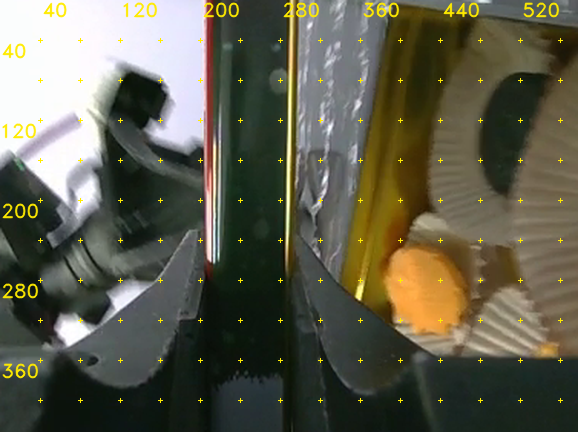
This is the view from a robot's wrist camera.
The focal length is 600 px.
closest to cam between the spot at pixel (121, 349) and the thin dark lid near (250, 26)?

spot at pixel (121, 349)

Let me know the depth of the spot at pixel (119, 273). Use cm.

34.4

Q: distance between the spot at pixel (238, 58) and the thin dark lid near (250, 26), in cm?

0.6

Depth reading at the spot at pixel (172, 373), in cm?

6.8

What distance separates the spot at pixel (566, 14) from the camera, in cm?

22.2

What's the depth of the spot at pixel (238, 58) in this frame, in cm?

10.4

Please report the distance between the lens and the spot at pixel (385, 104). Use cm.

26.4

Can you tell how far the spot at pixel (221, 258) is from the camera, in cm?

10.8

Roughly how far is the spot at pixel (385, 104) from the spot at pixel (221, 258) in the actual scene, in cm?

17.4

